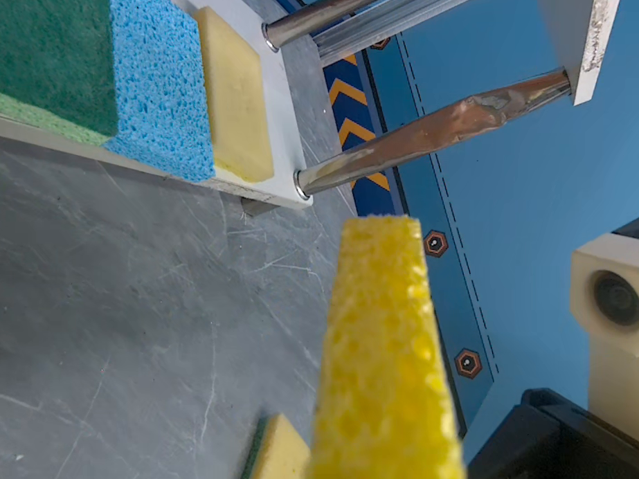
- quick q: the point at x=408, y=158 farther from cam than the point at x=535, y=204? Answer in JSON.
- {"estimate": false}
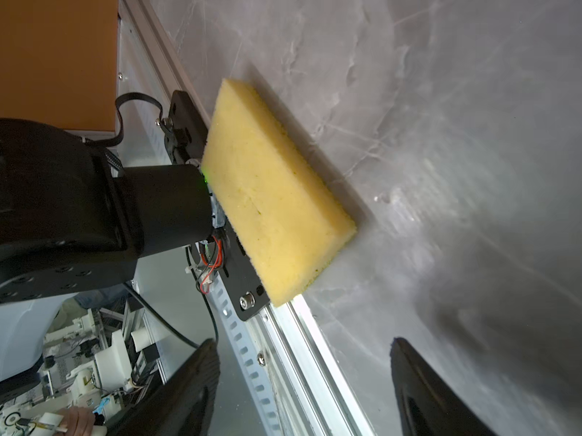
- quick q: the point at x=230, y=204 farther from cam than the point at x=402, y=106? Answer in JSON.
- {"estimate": true}
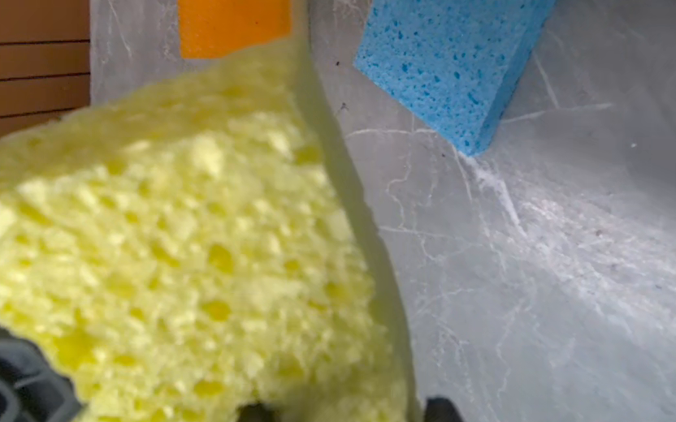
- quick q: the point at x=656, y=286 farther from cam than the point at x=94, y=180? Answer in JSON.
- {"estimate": true}
